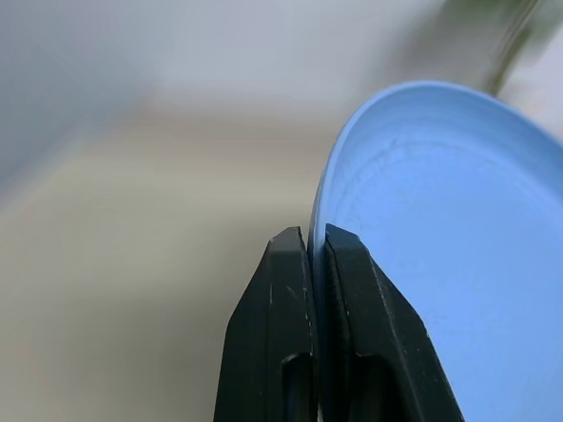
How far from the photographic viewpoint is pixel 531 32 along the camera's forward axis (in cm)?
42.2

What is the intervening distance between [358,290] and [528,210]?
0.503 feet

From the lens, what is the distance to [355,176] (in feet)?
0.445

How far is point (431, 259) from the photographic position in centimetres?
13.8

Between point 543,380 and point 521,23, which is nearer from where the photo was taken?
point 543,380

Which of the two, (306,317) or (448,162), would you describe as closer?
(306,317)

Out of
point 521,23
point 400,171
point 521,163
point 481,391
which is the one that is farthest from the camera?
point 521,23

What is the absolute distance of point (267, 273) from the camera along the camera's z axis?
75 mm

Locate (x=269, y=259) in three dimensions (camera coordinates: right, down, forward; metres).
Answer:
(-0.002, 0.010, 0.078)

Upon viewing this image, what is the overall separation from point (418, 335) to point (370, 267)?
1.5cm

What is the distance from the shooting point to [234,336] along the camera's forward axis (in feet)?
0.210

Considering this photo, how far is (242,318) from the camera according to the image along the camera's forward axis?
2.62 inches

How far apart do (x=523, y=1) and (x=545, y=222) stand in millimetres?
376

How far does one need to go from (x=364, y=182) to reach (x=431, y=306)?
0.159ft

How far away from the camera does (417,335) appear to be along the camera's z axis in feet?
0.210

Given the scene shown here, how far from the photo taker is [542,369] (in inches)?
5.23

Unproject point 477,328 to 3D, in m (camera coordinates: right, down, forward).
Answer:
(0.068, 0.041, 0.130)

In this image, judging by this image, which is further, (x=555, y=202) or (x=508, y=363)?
(x=555, y=202)

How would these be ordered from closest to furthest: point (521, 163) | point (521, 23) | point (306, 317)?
point (306, 317)
point (521, 163)
point (521, 23)

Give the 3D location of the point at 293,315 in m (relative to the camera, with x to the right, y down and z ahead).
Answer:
(0.002, 0.018, 0.066)

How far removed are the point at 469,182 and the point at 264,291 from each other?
0.439 ft

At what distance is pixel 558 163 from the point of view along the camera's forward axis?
0.185m
